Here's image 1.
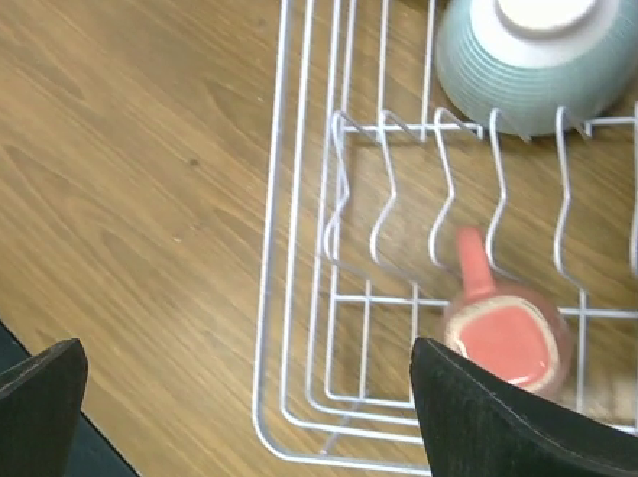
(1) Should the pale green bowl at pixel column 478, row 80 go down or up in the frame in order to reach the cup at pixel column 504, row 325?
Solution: down
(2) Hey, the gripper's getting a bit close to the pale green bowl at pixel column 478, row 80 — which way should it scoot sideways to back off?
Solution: left
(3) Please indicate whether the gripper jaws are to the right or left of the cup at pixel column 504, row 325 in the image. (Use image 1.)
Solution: left
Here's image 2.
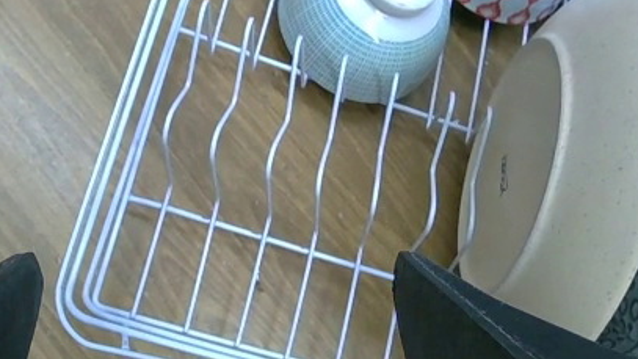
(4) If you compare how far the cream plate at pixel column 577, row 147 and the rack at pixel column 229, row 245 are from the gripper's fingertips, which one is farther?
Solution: rack
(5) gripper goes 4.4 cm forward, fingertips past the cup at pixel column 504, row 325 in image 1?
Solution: no
